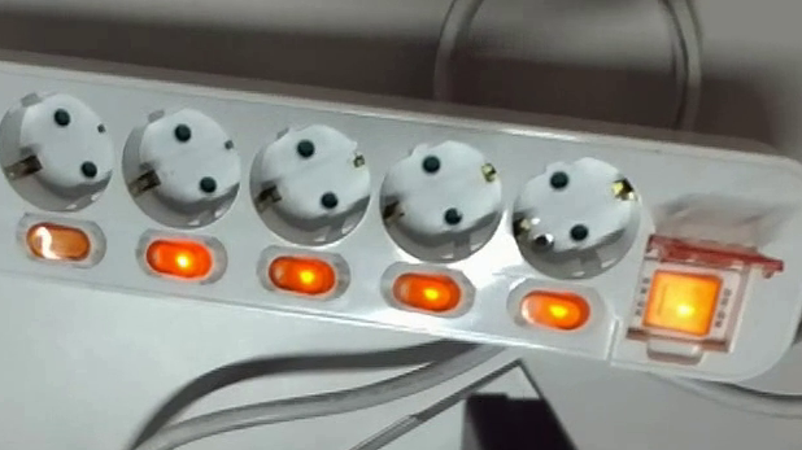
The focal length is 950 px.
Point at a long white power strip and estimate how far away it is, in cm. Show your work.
Location: (471, 225)
Endpoints: (314, 315), (343, 99)
Size in pixels = sqrt((343 - 314)^2 + (315 - 99)^2) = 218 px
True size: about 7.2 cm
Distance = focal length * true size / size in pixels = 950 * 7.2 / 218 = 31.4 cm
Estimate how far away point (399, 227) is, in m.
0.316
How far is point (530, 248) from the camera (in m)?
0.314
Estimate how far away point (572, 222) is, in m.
0.316
